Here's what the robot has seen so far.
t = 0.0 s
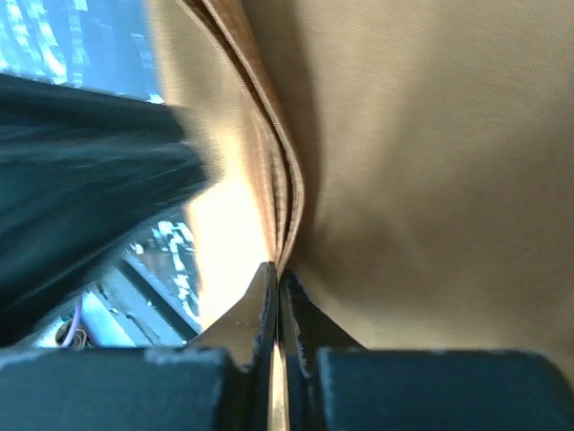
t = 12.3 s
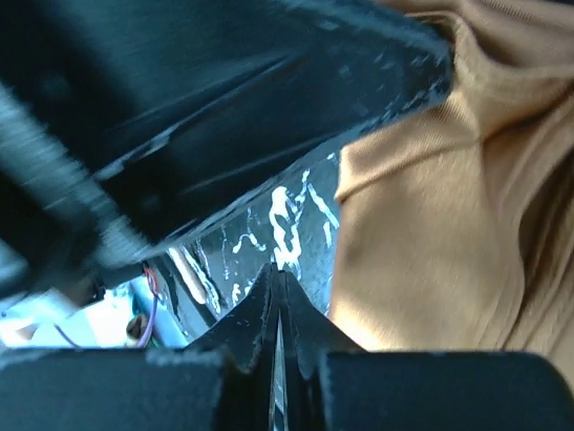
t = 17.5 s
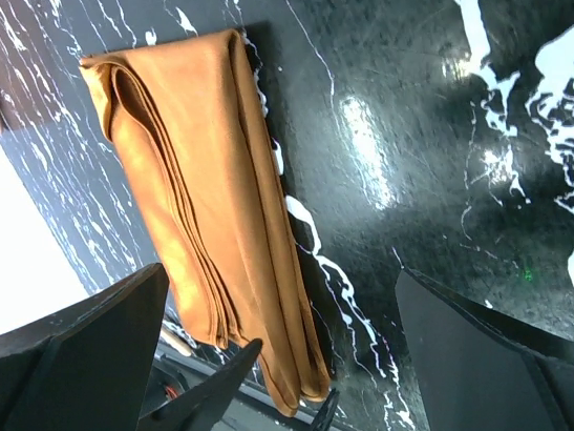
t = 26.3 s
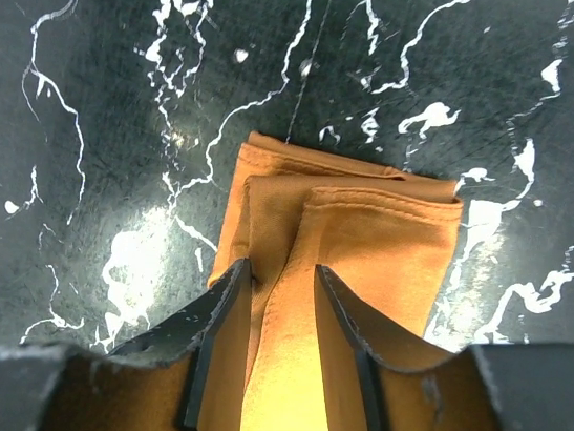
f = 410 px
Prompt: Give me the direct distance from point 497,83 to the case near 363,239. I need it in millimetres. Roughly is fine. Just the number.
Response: 82

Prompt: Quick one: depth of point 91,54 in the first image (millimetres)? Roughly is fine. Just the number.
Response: 211

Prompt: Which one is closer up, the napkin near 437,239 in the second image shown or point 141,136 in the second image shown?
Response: point 141,136 in the second image shown

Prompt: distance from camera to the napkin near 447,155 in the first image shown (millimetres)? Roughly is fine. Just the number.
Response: 89

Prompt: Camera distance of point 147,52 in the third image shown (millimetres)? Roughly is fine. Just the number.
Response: 224

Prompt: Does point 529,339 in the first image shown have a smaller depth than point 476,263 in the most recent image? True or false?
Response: True

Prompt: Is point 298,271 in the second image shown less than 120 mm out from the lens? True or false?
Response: False

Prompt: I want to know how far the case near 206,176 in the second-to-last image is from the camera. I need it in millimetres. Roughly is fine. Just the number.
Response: 260

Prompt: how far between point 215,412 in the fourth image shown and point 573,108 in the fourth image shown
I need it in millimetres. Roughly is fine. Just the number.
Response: 172

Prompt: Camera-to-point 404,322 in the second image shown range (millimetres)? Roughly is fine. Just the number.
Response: 137

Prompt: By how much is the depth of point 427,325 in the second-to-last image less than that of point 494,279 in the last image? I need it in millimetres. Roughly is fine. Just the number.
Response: 60

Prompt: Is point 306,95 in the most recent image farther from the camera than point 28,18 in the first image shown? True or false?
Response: False

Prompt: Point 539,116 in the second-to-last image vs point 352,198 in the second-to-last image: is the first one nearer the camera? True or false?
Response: True

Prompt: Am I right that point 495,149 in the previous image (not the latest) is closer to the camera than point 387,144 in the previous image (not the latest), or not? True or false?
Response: True

